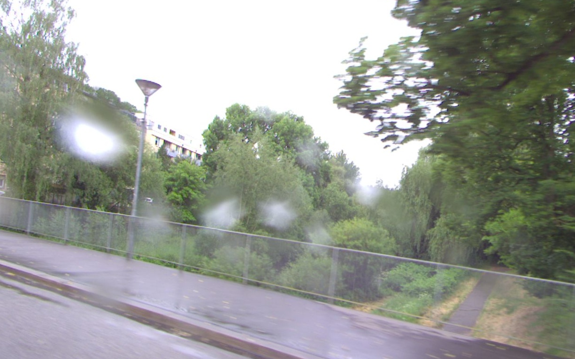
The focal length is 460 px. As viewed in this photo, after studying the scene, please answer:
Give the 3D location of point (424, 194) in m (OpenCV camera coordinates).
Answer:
(15.90, 1.60, 52.28)

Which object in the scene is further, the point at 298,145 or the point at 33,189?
the point at 298,145

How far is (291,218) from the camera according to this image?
57.8m

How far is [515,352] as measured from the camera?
1760cm

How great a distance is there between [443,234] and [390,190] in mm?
8674

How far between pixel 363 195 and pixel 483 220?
31.3 meters

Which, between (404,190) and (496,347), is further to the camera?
(404,190)

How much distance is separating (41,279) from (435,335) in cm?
2050

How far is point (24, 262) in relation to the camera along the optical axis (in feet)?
31.2

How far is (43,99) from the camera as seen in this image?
41.4m

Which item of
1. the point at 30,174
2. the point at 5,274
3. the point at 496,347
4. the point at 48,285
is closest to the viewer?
the point at 48,285

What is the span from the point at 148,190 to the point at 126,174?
8.88ft

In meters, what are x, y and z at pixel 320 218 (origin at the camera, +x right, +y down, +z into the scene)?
(4.84, 5.35, 65.41)

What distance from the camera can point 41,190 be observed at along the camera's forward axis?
134ft

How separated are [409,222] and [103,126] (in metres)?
35.4

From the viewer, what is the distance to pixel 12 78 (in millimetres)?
44832

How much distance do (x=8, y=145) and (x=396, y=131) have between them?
130ft

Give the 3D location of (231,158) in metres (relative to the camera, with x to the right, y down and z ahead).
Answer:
(-6.05, -2.17, 52.89)

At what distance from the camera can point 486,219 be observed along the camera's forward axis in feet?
67.0

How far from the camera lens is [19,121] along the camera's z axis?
4015 centimetres

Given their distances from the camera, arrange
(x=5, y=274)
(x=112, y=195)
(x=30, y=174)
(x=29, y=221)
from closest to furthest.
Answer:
(x=5, y=274), (x=29, y=221), (x=30, y=174), (x=112, y=195)

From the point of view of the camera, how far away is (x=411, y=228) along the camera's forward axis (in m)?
52.9
